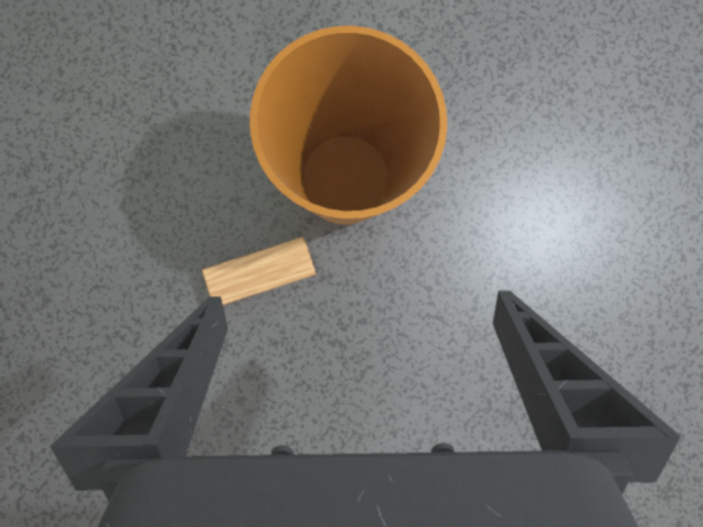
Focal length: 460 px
<question>The cup @ [348, 123] — depth, in cm? Round it. Answer in JSON.</question>
<answer>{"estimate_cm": 27}</answer>
<question>Find the distance between the block @ [259, 271] and the camera. Give it in cm. Round it. Answer in JSON.</question>
<answer>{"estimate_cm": 27}</answer>
<question>depth of pixel [435, 404]
Give it in cm. Round it. Answer in JSON.</question>
<answer>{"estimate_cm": 28}</answer>
<question>Work out how far pixel [126, 10] is from the camera's viewpoint. Give it in cm. Round it. Answer in JSON.</question>
<answer>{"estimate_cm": 29}</answer>
<question>What's the straight distance from pixel [82, 47] over to the block @ [259, 271], in cm? Round it. Answer in JSON.</question>
<answer>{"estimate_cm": 18}</answer>
<question>What's the depth of pixel [600, 35] in this frame, in cm? Round it. Answer in JSON.</question>
<answer>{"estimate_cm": 30}</answer>
